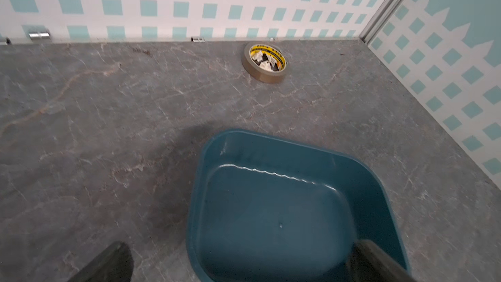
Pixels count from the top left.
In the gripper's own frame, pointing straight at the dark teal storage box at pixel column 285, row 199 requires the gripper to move down.
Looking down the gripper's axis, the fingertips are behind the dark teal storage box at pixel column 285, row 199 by 17.7 cm.
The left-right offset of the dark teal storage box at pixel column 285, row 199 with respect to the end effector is 6.8 cm to the right.
